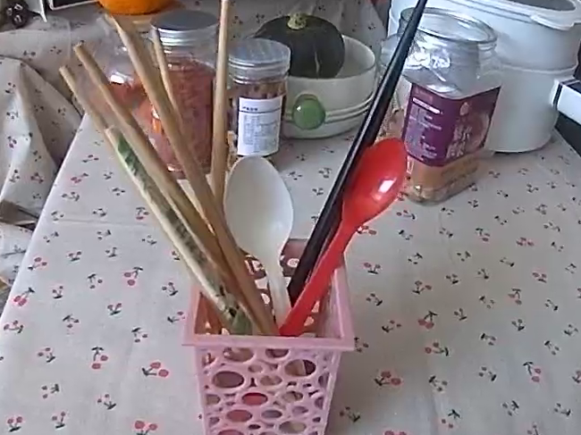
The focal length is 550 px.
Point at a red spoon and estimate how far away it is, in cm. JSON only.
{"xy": [375, 182], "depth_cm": 26.7}
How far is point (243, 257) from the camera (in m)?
0.28
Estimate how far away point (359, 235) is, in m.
0.46
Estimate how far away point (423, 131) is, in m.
0.44
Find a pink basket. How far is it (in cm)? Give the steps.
Pixel: (266, 392)
Edge pixels: (197, 379), (343, 354)
Span in the image = sqrt((343 - 197)^2 + (379 - 354)^2) = 148 px
Actual span: about 7.1 cm
Distance from the camera = focal length * actual span / span in the image = 550 * 7.1 / 148 = 26.4 cm
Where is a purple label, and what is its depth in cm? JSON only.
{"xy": [445, 129], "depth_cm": 43.5}
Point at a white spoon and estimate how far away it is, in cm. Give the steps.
Pixel: (256, 194)
Edge pixels: (243, 157), (288, 309)
Span in the image = sqrt((288 - 243)^2 + (309 - 157)^2) = 159 px
Actual span: about 8.0 cm
Distance from the camera = focal length * actual span / span in the image = 550 * 8.0 / 159 = 27.7 cm
